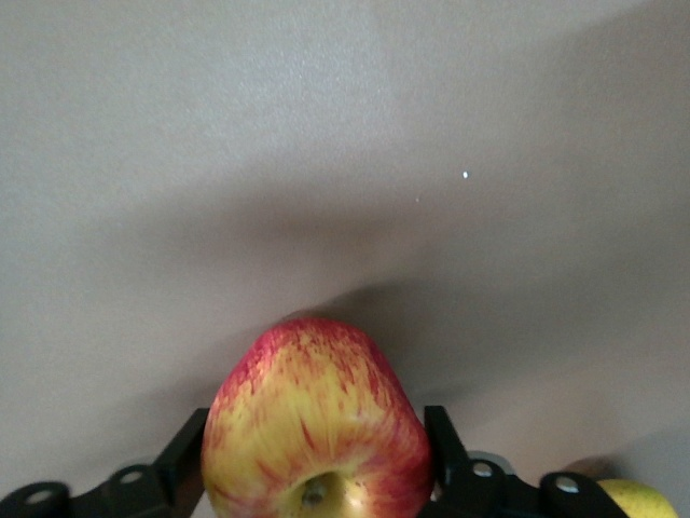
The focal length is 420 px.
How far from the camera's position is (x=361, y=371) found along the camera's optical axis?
124 mm

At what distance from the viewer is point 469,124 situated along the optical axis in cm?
15.3

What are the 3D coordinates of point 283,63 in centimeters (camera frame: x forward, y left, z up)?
(14.2, 2.2, 6.8)

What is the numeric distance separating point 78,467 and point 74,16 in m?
0.170

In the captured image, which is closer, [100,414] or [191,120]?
[191,120]

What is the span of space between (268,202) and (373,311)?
5.8 centimetres

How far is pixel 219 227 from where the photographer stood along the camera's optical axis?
0.153 metres

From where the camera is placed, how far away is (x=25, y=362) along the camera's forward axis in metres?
0.159

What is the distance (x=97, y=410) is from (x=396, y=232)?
0.139 metres

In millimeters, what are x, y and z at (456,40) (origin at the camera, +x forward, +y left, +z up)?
(145, -38, 78)

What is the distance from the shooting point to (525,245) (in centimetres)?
16.6

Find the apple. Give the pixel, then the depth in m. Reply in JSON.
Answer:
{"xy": [313, 432], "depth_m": 0.111}

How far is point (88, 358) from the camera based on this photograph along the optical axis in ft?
0.528

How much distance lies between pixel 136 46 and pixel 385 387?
13.6cm

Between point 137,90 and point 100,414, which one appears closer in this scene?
point 137,90

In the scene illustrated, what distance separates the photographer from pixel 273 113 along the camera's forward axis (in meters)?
0.146

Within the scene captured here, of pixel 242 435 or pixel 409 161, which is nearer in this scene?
pixel 242 435

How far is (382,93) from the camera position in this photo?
0.147 m
